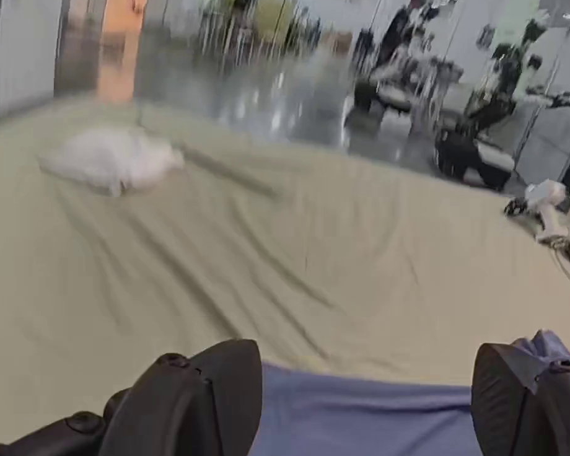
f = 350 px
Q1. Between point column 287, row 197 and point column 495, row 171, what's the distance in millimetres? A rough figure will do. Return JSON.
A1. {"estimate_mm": 2442}

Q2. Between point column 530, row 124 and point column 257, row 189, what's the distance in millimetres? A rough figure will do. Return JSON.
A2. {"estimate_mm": 3616}

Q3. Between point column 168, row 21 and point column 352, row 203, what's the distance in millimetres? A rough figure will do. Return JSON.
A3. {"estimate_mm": 6973}

